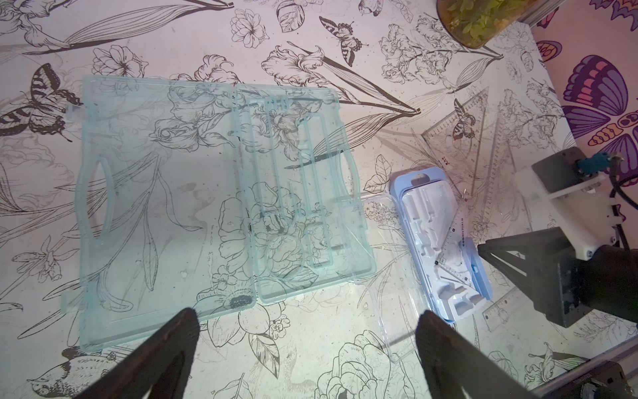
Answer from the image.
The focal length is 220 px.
[request] Do we move right or left to line up with the ruler at x=499, y=312?
[reply] right
[request] How far in front of the tool tip does the ruler at x=499, y=312 sit along the tool axis, ignoring sideways offset? Round it.
[reply] approximately 16 cm
